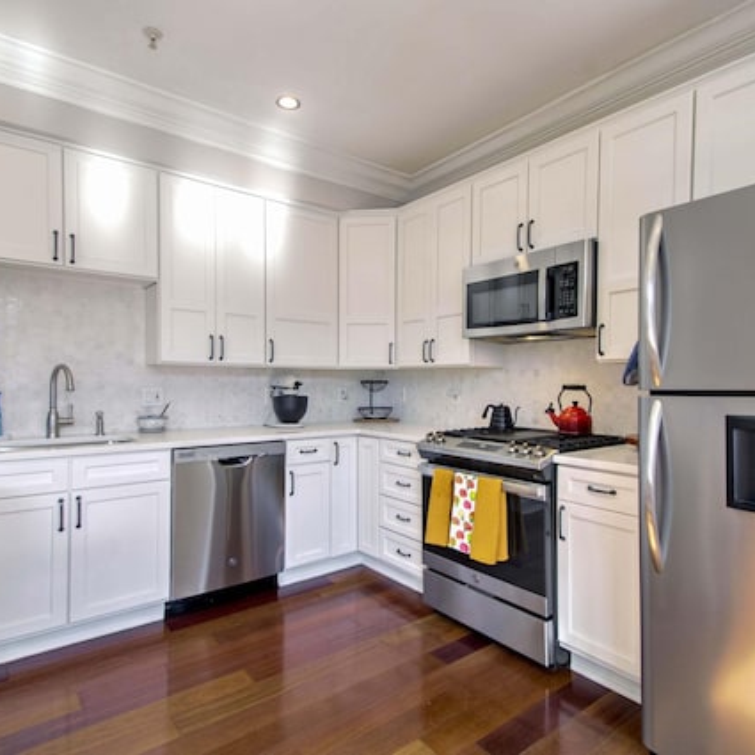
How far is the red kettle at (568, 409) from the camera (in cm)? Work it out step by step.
Edge pixels: (568, 384), (568, 434)
True span ≈ 26.9 cm
Span in pixels = 434 − 384 = 50 px
Focal length ≈ 510 px
Distance from the camera = focal length × true span ÷ span in pixels = 510 × 26.9 ÷ 50 = 274.4 cm
